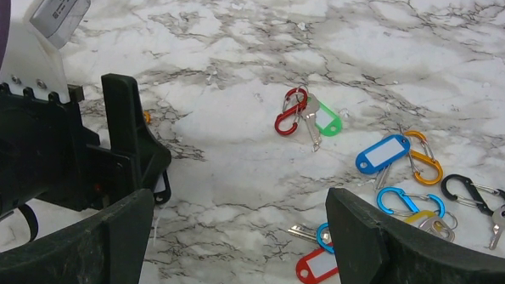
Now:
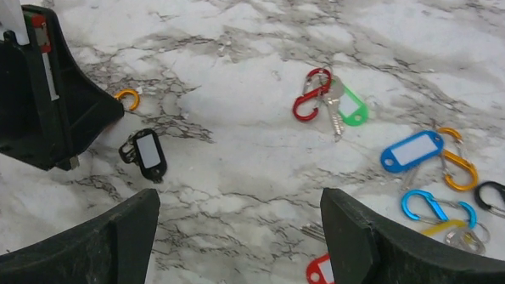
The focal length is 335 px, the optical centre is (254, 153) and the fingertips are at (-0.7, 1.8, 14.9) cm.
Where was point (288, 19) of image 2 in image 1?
[266, 48]
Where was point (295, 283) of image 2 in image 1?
[287, 280]
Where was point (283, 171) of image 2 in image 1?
[269, 181]
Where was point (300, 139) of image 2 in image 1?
[283, 152]
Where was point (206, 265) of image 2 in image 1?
[205, 271]
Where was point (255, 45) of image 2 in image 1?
[238, 73]
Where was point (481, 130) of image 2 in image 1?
[443, 131]
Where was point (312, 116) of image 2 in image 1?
[292, 130]
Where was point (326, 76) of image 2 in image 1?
[302, 94]
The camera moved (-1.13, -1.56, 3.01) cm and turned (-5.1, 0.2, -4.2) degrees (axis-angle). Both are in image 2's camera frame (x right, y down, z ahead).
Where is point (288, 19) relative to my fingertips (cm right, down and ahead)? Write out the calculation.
Same point in image 1: (266, 48)
Lens distortion: small
With the camera's turn undone = (266, 48) rotated by (5.1, -0.2, 4.2) degrees = (274, 15)
Shift in x = 274 - 288 = -14 px
Pixels from centre = 274 - 254 = 20 px
Depth = (focal length * move right - pixels from centre * move ahead) / shift = (335 * (-1.13) - 20 * 3.01) / (-14) = (-378.55 - 60.2) / (-14) = -438.75 / (-14) = 31.3 cm
Right of the camera = (x - centre x) * depth / focal length = (288 - 254) * 31.3 / 335 = 3.2 cm
Down from the camera = (y - centre y) * depth / focal length = (19 - 153) * 31.3 / 335 = -12.5 cm
Offset = (right, down, depth) - fingertips = (3.2, -12.5, 31.3) - (-0.7, 1.8, 14.9) = (3.9, -14.3, 16.4) cm
Would the fingertips close on that exact spot? no
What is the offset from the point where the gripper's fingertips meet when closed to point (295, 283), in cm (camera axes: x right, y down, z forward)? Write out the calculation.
Same point in image 1: (287, 280)
Lens distortion: small
With the camera's turn undone = (287, 280) rotated by (5.1, -0.2, 4.2) degrees = (277, 249)
Shift in y = 249 - 283 = -34 px
Pixels from centre = 249 - 153 = 96 px
Depth = (focal length * move down - pixels from centre * move ahead) / shift = (335 * (-1.56) - 96 * 3.01) / (-34) = (-522.6 - 288.96) / (-34) = -811.56 / (-34) = 23.9 cm
Right of the camera = (x - centre x) * depth / focal length = (295 - 254) * 23.9 / 335 = 2.9 cm
Down from the camera = (y - centre y) * depth / focal length = (283 - 153) * 23.9 / 335 = 9.3 cm
Offset = (right, down, depth) - fingertips = (2.9, 9.3, 23.9) - (-0.7, 1.8, 14.9) = (3.6, 7.5, 9.0) cm
Would the fingertips close on that exact spot? no
